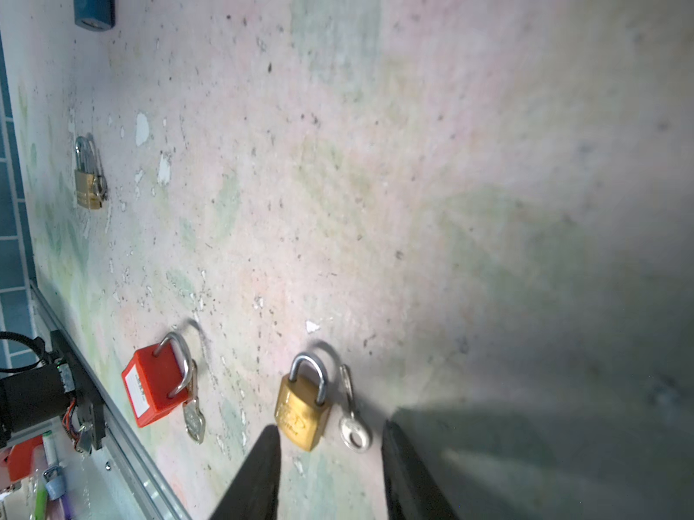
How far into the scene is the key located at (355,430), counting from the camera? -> Approx. 104 millimeters.
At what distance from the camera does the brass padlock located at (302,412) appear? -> Approx. 106 millimeters.
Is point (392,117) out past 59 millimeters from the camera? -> Yes.
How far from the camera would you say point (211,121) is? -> Approx. 133 millimeters.
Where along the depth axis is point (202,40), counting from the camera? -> Approx. 130 millimeters.
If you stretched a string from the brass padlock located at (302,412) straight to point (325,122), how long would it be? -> Approx. 96 millimeters.
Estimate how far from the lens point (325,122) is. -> Approx. 98 millimeters.
